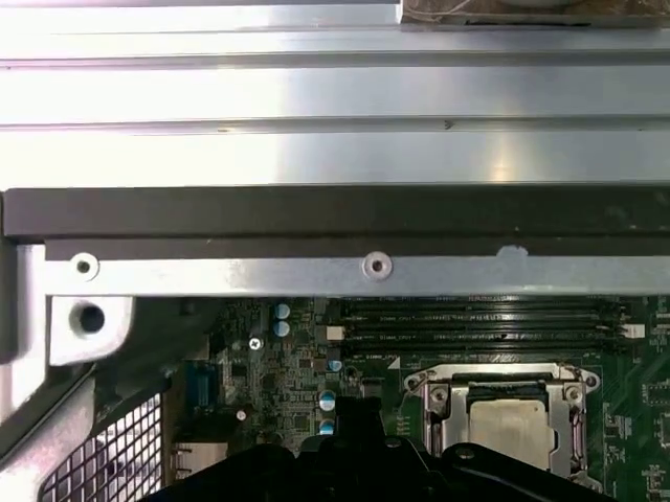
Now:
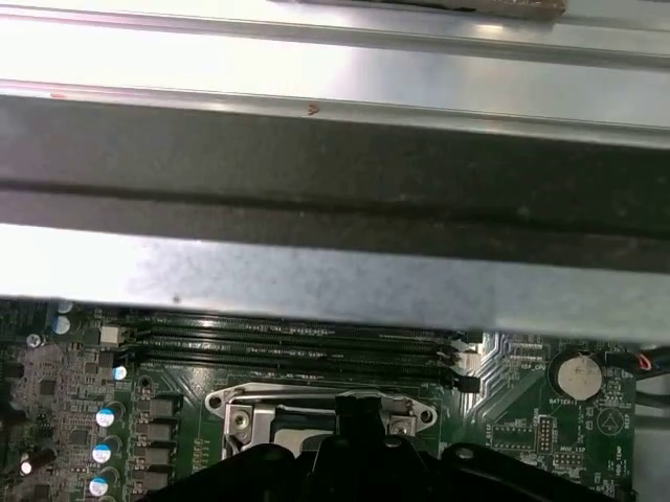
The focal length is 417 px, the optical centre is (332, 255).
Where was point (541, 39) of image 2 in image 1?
[650, 44]
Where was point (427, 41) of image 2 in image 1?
[547, 56]
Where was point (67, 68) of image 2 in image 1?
[238, 106]
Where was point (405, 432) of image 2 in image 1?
[577, 395]
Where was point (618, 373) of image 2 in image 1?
out of view
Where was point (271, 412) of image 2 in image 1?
[465, 388]
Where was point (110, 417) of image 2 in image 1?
[331, 403]
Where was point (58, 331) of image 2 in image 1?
[279, 333]
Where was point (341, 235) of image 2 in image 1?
moved
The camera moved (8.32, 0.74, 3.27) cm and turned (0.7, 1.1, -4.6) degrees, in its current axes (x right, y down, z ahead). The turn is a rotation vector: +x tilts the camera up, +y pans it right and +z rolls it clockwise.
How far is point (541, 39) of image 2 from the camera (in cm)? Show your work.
In image 1: (650, 44)
Lens distortion: small
Corrected for the turn = (650, 44) rotated by (-0.7, -1.1, 4.6) degrees = (651, 79)
Disparity in x = 651 - 541 = 110 px
Pixels from centre = 651 - 332 = 319 px
Depth = (focal length · move right - pixels from centre · move ahead) / disparity = (417 · 8.32 - 319 · 3.27) / 110 = (3469.44 - 1043.13) / 110 = 2426.31 / 110 = 22.1 cm
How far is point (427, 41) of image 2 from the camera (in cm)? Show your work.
In image 1: (547, 56)
Lens distortion: small
Corrected for the turn = (547, 56) rotated by (-0.7, -1.1, 4.6) degrees = (551, 81)
Disparity in x = 551 - 427 = 124 px
Pixels from centre = 551 - 332 = 219 px
Depth = (focal length · move right - pixels from centre · move ahead) / disparity = (417 · 8.32 - 219 · 3.27) / 124 = (3469.44 - 716.13) / 124 = 2753.31 / 124 = 22.2 cm
